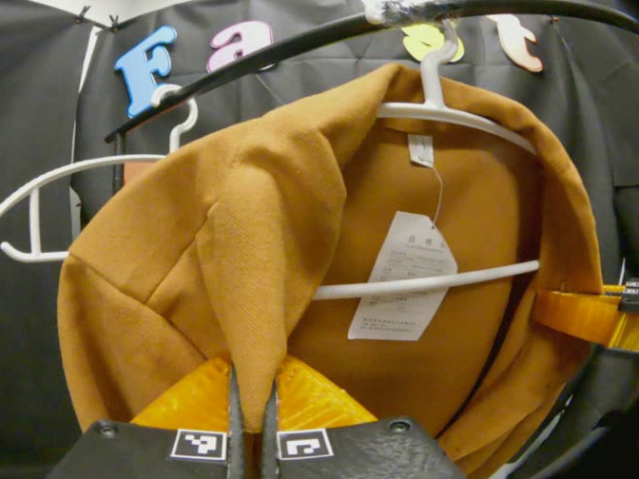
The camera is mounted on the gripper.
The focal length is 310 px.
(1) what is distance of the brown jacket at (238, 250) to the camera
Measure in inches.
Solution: 4.1 in.
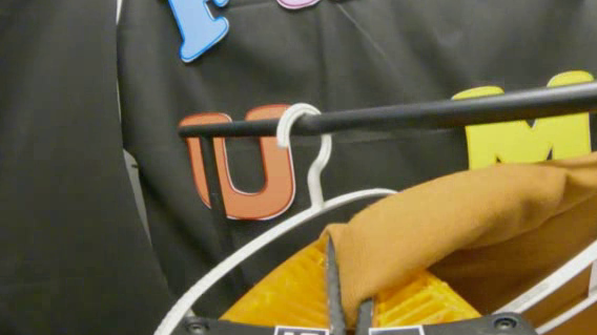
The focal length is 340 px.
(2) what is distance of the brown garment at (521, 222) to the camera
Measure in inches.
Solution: 5.0 in.
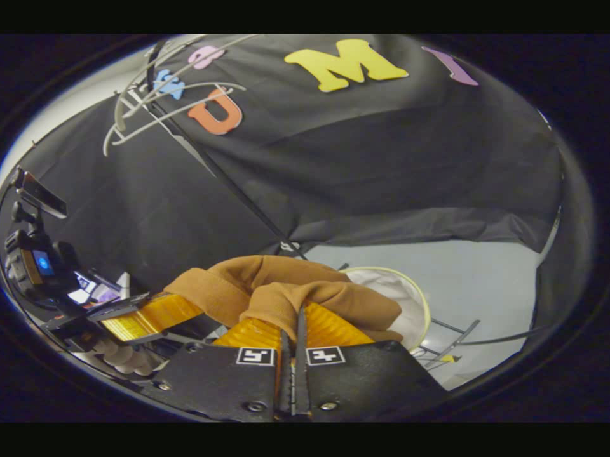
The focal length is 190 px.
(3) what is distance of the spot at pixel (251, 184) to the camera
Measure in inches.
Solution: 42.1 in.
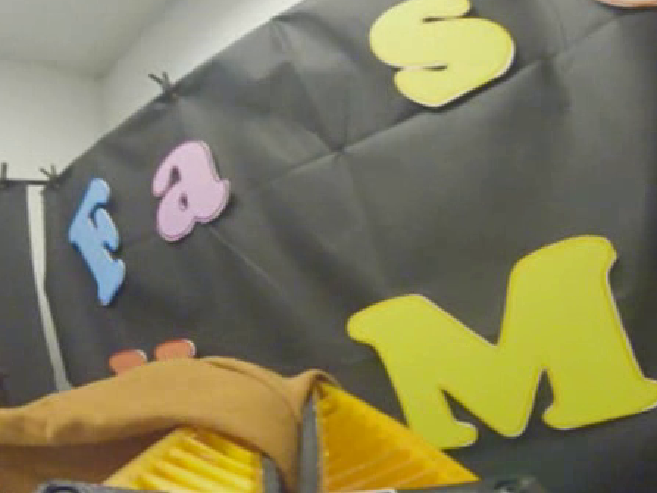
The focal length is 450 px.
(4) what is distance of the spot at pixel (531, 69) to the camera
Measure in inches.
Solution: 17.4 in.
